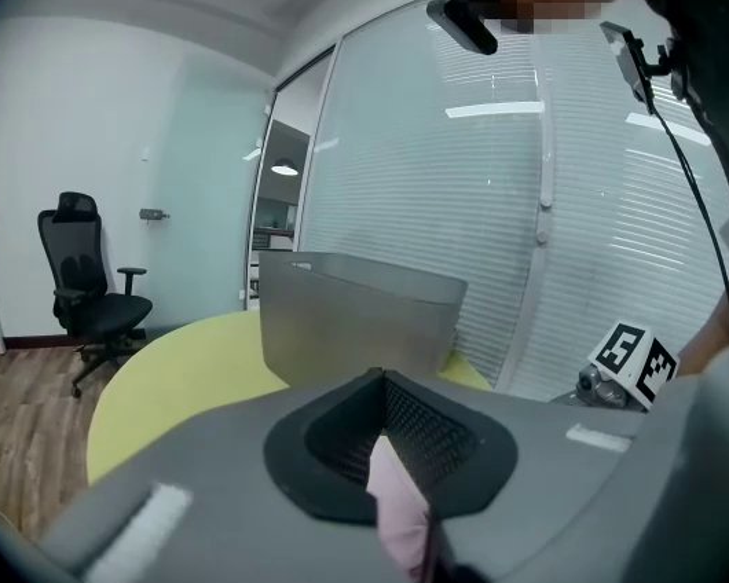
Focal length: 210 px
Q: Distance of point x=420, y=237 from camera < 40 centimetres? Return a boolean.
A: False
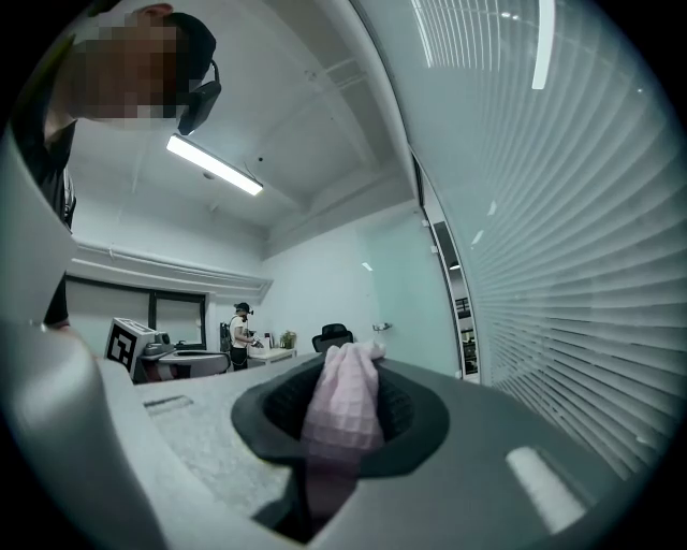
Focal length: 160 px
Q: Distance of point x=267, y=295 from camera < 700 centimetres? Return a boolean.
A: True
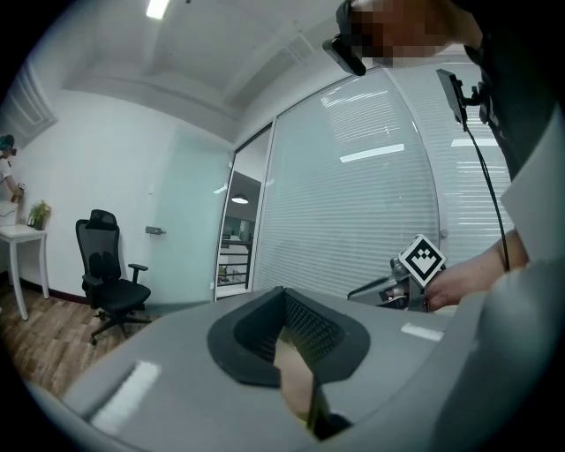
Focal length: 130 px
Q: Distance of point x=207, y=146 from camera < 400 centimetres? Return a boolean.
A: True
